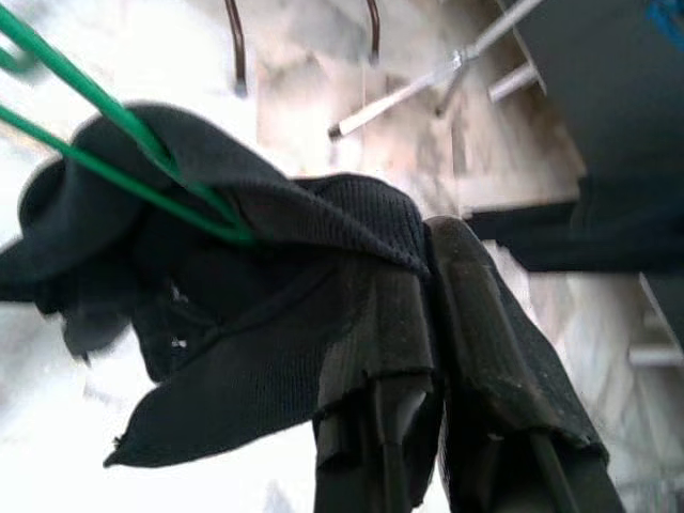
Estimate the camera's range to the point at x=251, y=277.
~12 centimetres
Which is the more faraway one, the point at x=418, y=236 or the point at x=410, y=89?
the point at x=410, y=89
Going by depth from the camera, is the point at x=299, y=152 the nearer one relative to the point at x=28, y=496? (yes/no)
no
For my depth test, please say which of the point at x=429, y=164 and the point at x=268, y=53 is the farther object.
the point at x=429, y=164
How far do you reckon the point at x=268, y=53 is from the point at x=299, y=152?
~24 centimetres
